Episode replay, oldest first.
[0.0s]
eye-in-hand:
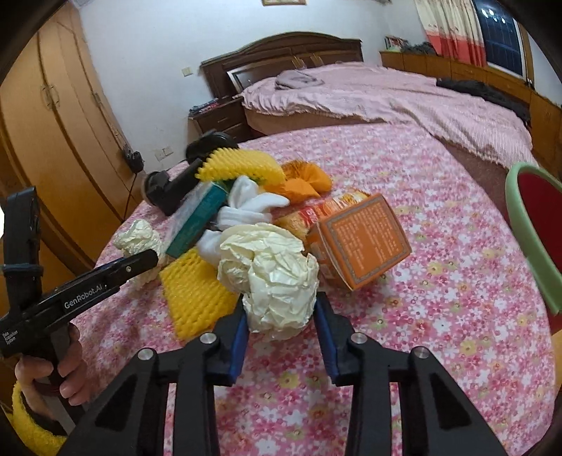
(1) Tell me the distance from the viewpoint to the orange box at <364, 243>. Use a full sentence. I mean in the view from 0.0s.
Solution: The estimated depth of the orange box at <364, 243> from the camera is 11.6 centimetres.
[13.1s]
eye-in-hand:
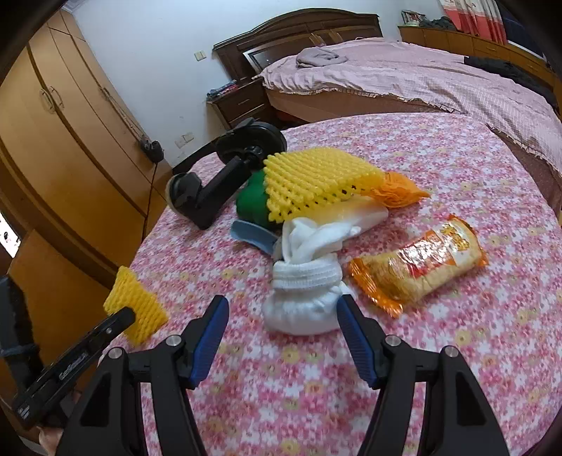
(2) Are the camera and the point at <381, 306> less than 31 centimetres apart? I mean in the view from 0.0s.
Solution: Yes.
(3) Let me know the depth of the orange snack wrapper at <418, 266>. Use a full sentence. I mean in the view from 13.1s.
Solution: The z-distance from the camera to the orange snack wrapper at <418, 266> is 11.7 centimetres.
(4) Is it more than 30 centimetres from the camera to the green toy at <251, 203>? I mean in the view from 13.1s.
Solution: No.
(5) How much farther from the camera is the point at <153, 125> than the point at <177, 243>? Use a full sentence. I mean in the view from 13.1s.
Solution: The difference in camera distance, the point at <153, 125> minus the point at <177, 243>, is 122.8 centimetres.
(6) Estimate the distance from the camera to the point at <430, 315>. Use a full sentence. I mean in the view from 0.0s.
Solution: The distance from the camera to the point at <430, 315> is 11.4 centimetres.
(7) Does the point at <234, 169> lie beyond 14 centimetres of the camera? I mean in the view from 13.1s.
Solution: Yes.
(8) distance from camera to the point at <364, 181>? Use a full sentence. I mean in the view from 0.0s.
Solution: The point at <364, 181> is at a depth of 22.3 centimetres.
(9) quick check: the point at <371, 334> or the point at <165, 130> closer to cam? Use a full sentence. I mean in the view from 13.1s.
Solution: Measured from the camera, the closer of the point at <371, 334> and the point at <165, 130> is the point at <371, 334>.
